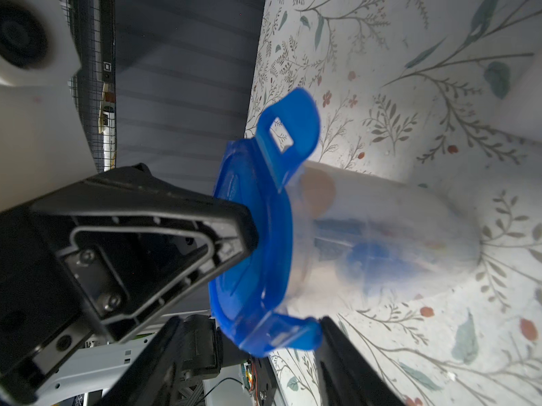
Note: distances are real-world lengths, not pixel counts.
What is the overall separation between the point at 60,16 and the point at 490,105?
0.22 meters

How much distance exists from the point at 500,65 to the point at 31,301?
0.26 metres

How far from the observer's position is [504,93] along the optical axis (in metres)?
0.14

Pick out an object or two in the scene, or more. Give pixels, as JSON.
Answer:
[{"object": "jar", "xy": [377, 239]}]

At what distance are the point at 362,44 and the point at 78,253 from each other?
27.8 centimetres

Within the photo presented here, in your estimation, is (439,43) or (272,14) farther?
(272,14)

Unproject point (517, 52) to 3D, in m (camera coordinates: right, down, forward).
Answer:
(0.135, -0.078, 0.137)

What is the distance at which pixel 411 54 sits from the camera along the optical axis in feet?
0.62

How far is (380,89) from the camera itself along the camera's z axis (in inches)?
8.40

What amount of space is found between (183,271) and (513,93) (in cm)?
19.3

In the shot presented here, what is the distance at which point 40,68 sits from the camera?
0.252 feet

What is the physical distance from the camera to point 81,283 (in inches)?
3.30

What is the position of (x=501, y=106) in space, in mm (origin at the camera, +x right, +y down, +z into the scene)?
(131, -52, 142)

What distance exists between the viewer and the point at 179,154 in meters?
0.56

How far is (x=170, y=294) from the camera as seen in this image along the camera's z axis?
0.09 meters

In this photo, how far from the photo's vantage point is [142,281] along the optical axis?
0.322 feet

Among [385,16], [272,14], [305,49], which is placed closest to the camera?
[385,16]

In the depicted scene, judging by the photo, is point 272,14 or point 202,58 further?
point 202,58
